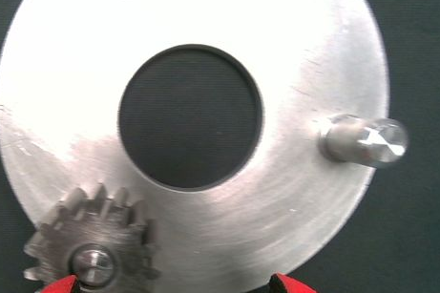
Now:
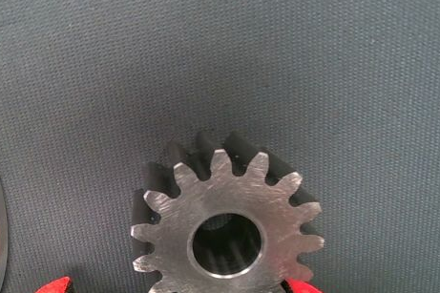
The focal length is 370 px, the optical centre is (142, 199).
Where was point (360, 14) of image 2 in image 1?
out of view
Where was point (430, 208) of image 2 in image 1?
out of view
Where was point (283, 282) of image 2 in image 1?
on the gripper
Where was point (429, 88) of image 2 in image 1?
out of view
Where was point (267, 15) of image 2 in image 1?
out of view
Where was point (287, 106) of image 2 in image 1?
out of view
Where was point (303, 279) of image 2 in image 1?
on the gripper
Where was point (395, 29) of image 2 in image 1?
out of view
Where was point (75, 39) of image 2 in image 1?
out of view
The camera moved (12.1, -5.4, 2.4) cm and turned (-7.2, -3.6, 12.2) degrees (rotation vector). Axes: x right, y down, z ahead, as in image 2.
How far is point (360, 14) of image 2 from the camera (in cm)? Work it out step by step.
Same point in image 1: out of view, so can't triangulate
Depth: about 8.4 cm
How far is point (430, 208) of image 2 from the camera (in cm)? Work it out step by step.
Same point in image 1: out of view, so can't triangulate
Depth: about 10.0 cm
